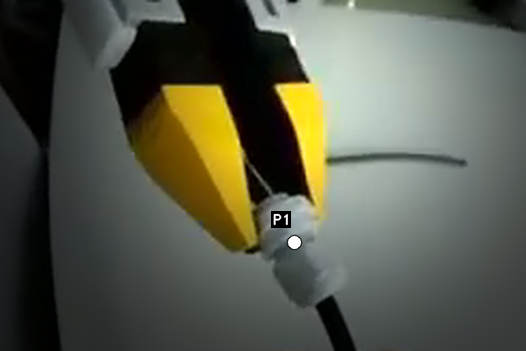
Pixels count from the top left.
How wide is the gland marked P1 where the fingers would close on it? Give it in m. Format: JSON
{"result_m": 0.014}
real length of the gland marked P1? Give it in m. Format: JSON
{"result_m": 0.031}
